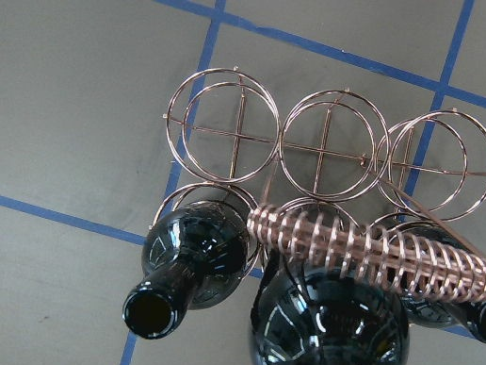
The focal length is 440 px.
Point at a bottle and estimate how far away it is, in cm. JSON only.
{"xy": [195, 247], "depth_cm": 27.8}
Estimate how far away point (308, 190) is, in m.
0.45
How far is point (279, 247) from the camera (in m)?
0.14
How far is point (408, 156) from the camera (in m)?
0.45
